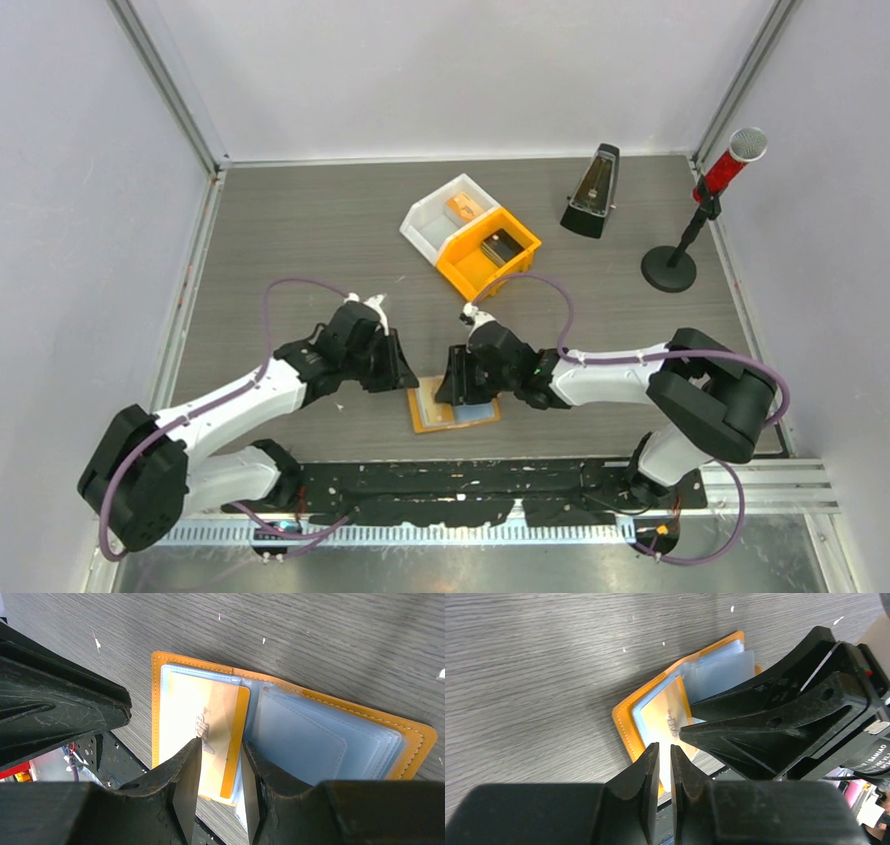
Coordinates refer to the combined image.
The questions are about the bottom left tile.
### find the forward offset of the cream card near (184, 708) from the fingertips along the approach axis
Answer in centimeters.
2.4 cm

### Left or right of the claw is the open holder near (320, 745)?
Right

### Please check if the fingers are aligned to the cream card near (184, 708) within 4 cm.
Yes

